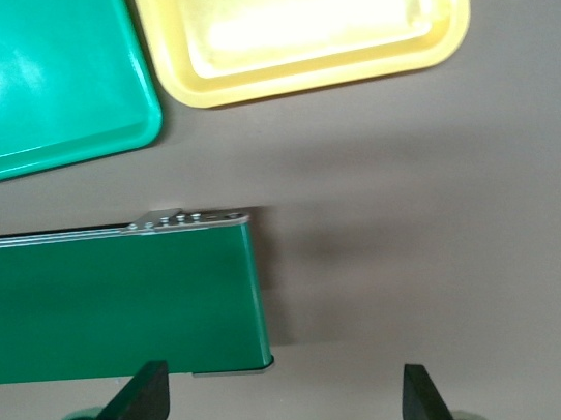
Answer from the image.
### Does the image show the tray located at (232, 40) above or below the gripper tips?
Above.

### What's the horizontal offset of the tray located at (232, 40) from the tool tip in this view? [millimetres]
Left: 63 mm.

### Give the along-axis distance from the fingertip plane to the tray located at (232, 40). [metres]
0.221 m.

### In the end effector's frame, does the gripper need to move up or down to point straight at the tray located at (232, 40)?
Up.

